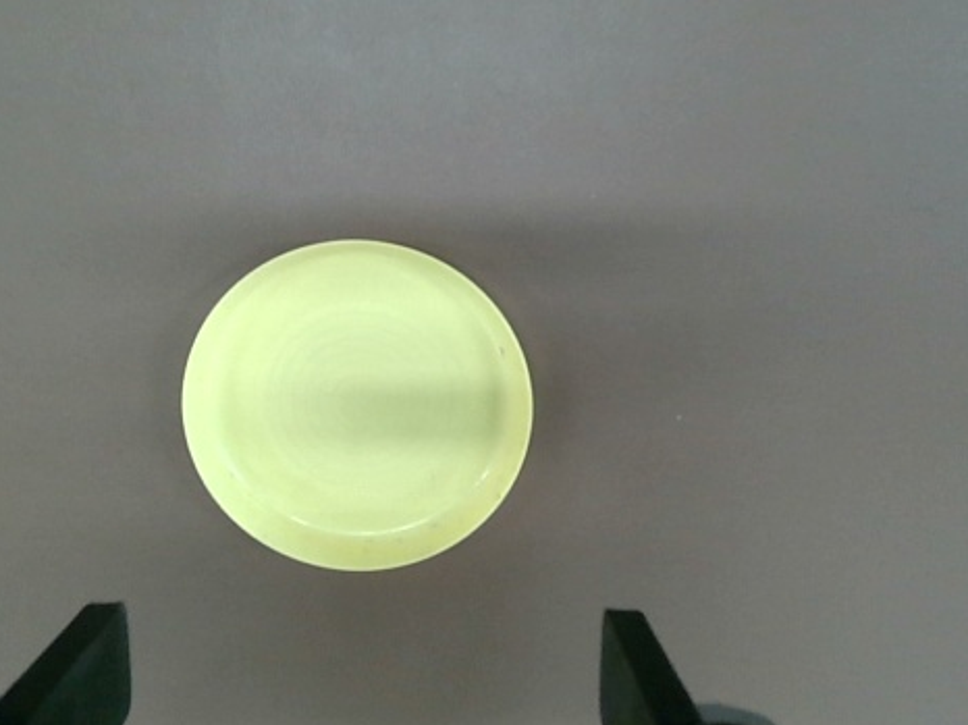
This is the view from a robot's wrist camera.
**Question:** Distance from the jaw tips to the yellow plate @ x=358, y=381 along the approach axis in centimetres? Tell me briefly.
**Answer:** Still 27.7 centimetres.

**Question:** Sideways distance, fingertips to the yellow plate @ x=358, y=381 in centimetres? Tell me briefly.
**Answer:** About 2.3 centimetres left.

**Question:** In the picture from the camera on the wrist, what's the up/down difference between the yellow plate @ x=358, y=381 and the gripper's direction line in centimetres? Tell me briefly.
**Answer:** 0.2 centimetres up.

